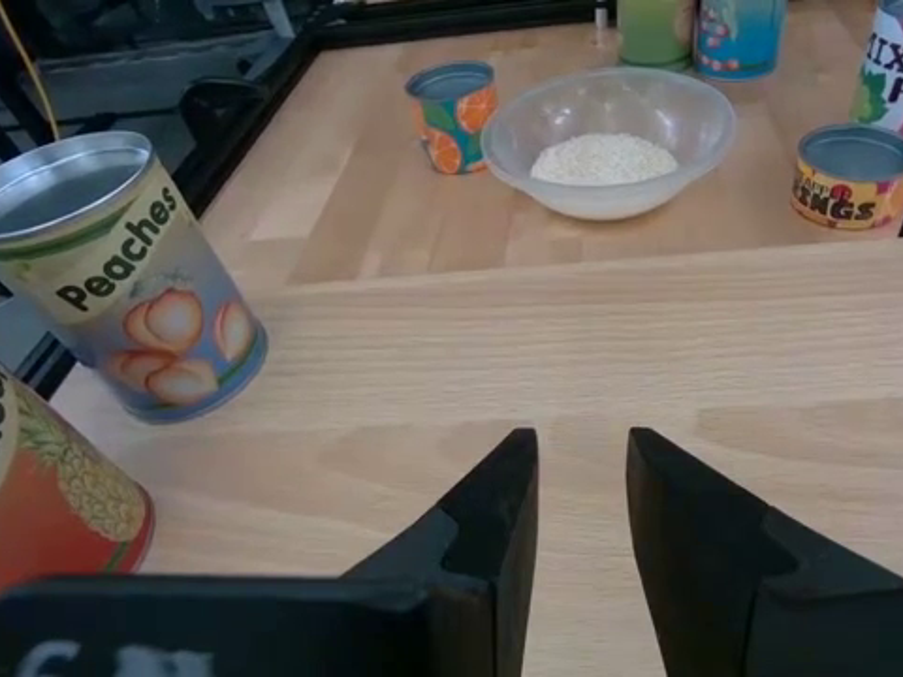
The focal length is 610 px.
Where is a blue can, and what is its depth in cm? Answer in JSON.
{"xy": [736, 36], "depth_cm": 47.7}
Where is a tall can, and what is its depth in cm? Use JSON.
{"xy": [76, 219], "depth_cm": 19.4}
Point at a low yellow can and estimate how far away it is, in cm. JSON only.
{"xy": [858, 158], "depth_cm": 35.2}
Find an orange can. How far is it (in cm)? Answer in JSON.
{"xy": [34, 510], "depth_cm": 17.7}
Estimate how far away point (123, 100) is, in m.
3.085
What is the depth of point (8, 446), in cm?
16.9
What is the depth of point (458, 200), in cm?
43.0
